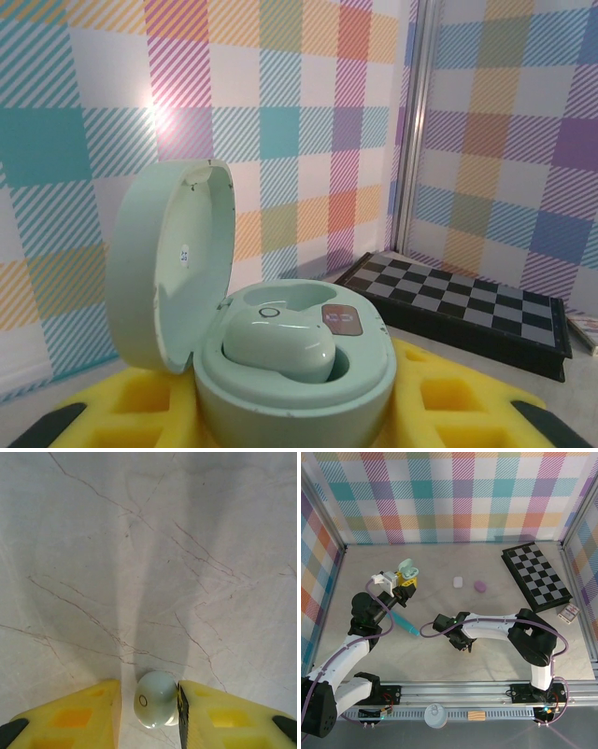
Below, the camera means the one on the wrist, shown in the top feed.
Operator: distance camera the point at column 499, row 262
(in centimeters) No need to be exact. Answer in JSON.
Robot: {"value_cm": 80}
Operator: How far back from the lens is the charging case at column 374, row 365 (centimeters)? No need to be exact. Answer in JSON.
Robot: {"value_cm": 6}
Operator: Camera-to-point at column 531, row 32 range (centimeters)? No need to be exact. Answer in JSON.
Robot: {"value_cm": 67}
Operator: Tell me the distance from the viewpoint to the point at column 226, row 207. (in centimeters) No need to be exact. Answer in JSON.
Robot: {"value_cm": 10}
Operator: Quick one: depth of the point at column 179, row 266 (centimeters)? No need to be exact. Answer in JSON.
Robot: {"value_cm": 8}
Operator: How far back from the lens is the point at column 419, row 81 (centimeters)? No need to be exact. Answer in JSON.
Robot: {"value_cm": 83}
Operator: I need to know which is nearer the camera, the point at column 286, row 219 or the point at column 423, row 102. Answer in JSON.
Robot: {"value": "point at column 286, row 219"}
Operator: How long would a straight line from the charging case at column 374, row 365 to the point at column 531, row 32 be (centimeters)? No need to be exact. Answer in JSON.
Robot: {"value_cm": 83}
